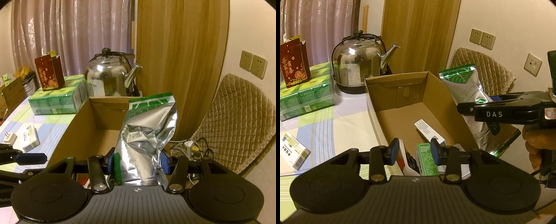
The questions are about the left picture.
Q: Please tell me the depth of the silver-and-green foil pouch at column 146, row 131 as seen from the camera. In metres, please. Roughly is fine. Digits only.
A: 0.13
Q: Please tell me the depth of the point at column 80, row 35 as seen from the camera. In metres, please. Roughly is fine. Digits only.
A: 1.11
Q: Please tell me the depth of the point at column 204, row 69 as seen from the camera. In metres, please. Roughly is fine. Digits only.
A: 0.60
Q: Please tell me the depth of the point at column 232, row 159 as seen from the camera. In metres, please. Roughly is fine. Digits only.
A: 0.43
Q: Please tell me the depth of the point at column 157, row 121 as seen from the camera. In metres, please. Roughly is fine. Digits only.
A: 0.13
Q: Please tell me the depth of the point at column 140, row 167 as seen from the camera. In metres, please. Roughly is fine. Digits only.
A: 0.10
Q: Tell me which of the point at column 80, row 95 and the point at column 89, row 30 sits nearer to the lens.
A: point at column 80, row 95
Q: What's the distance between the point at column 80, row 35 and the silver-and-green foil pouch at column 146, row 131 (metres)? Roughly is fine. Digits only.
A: 1.51
